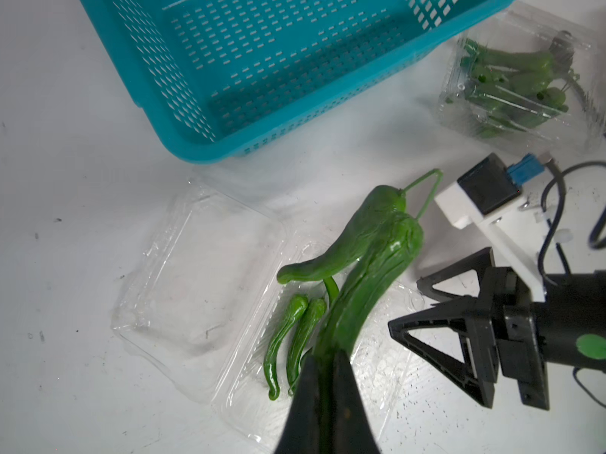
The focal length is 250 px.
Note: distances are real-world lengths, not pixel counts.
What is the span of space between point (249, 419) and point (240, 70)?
0.361m

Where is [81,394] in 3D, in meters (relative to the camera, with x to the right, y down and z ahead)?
(-0.215, 0.153, 0.264)

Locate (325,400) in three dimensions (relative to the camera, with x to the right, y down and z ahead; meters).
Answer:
(0.007, 0.048, 0.075)

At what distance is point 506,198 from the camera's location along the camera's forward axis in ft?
0.527

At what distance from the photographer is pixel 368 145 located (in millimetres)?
303

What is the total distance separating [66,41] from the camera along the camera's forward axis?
11.96 inches

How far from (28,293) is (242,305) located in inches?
8.27

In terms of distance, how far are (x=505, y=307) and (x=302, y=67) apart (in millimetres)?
305

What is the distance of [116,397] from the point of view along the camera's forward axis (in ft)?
0.869

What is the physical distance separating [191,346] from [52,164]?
0.774ft

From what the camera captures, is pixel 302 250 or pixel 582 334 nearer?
pixel 582 334

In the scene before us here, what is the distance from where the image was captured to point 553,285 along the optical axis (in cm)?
15.9

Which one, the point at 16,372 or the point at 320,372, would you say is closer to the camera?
the point at 320,372

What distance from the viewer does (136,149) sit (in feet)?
0.961

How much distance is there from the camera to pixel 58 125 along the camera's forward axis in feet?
0.962

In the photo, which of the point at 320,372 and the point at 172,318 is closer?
the point at 320,372

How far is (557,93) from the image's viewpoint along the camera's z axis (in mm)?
277

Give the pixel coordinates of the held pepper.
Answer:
(372, 275)
